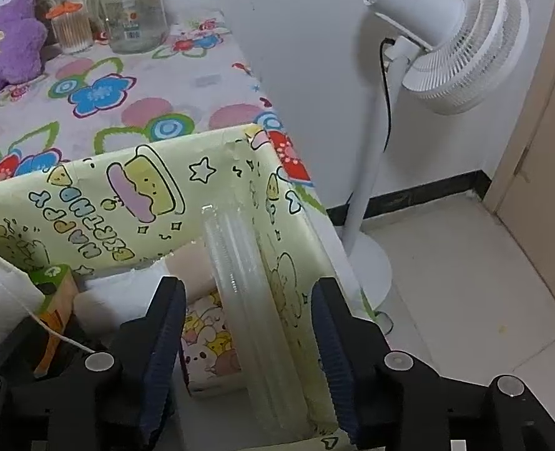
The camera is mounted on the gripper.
what is distance of the white floor fan near (x=443, y=39) to the camera
53.3 centimeters
Report the depth value at the orange carton near (x=55, y=313).
17.0 centimeters
How far from the camera would you say the box near (x=101, y=193) is?
18.0 centimeters
Give the range difference of the surface at (x=465, y=186) relative to the small cartoon pack near (x=210, y=350).
109.2 centimeters
